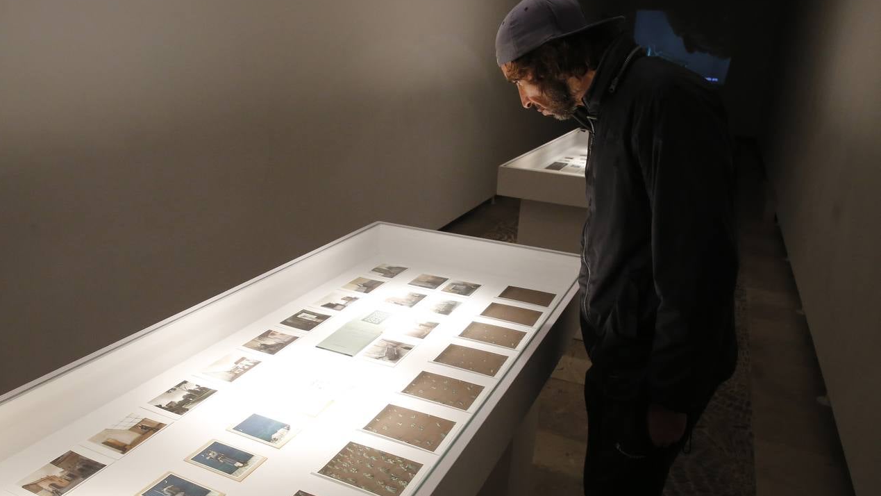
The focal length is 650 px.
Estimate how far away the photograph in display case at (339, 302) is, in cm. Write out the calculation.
Opposite edges: (318, 305), (359, 298)
True size ≈ 12.9 cm
Size in the image = √((359 - 318)² + (305 - 298)²) = 42 px
Depth = focal length · true size / size in the image = 650 · 12.9 / 42 = 199.6 cm
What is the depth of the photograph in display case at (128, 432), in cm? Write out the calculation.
Opposite edges: (89, 439), (166, 424)
True size ≈ 15.9 cm
Size in the image = √((166 - 89)² + (439 - 424)²) = 78 px
Depth = focal length · true size / size in the image = 650 · 15.9 / 78 = 132.5 cm
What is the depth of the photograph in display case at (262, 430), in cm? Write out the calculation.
Opposite edges: (241, 421), (289, 439)
True size ≈ 10.7 cm
Size in the image = √((289 - 241)² + (439 - 421)²) = 51 px
Depth = focal length · true size / size in the image = 650 · 10.7 / 51 = 136.4 cm
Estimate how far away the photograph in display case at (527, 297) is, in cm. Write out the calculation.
Opposite edges: (502, 291), (552, 300)
True size ≈ 16.5 cm
Size in the image = √((552 - 502)² + (300 - 291)²) = 51 px
Depth = focal length · true size / size in the image = 650 · 16.5 / 51 = 210.3 cm
